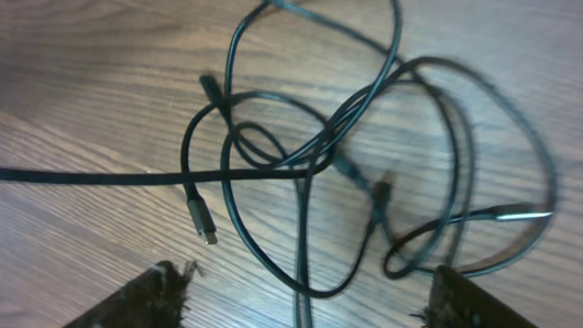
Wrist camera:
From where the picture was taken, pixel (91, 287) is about 32.0cm away.
